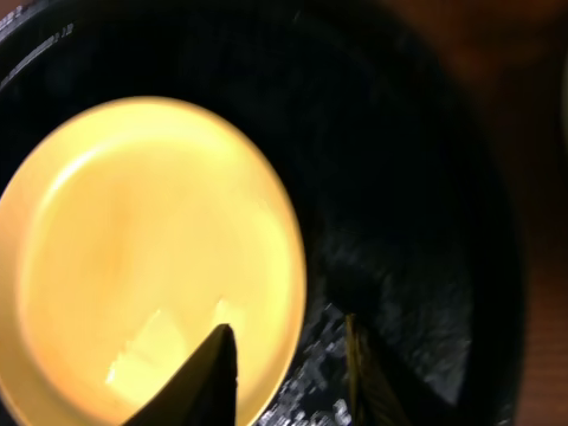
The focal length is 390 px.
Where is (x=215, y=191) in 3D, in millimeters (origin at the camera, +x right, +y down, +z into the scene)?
(-36, -12, 204)

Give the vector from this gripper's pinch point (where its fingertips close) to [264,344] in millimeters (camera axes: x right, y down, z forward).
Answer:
(-9, 30, 92)

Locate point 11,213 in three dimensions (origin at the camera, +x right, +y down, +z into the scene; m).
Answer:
(-0.159, 0.000, 0.222)

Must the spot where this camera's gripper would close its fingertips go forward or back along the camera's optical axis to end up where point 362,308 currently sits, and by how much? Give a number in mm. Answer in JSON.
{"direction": "forward", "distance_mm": 87}

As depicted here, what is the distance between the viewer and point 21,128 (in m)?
0.240

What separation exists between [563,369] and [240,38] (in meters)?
0.224

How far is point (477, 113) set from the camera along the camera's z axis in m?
0.184

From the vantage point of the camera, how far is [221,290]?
19.7 cm

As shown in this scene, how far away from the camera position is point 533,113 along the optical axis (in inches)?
7.01

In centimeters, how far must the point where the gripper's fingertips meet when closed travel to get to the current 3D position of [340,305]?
9.5

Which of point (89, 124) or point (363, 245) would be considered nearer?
point (363, 245)

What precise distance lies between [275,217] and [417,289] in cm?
7.6

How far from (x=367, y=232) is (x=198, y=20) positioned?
15.5 cm

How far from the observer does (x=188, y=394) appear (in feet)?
0.202

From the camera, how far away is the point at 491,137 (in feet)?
0.592

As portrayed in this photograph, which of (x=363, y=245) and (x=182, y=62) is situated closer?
(x=363, y=245)

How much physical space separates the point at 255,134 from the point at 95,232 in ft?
0.353

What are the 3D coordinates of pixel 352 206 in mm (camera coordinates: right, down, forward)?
(34, -3, 189)

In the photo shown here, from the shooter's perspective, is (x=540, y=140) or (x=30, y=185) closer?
(x=540, y=140)

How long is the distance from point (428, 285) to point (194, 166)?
0.133 m

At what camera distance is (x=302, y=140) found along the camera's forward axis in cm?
19.9

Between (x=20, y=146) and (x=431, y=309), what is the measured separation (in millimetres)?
256

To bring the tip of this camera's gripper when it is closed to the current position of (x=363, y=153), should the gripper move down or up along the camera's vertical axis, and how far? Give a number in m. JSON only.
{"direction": "up", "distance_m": 0.064}

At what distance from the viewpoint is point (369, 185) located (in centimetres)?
18.9

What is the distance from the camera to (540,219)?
0.564 ft
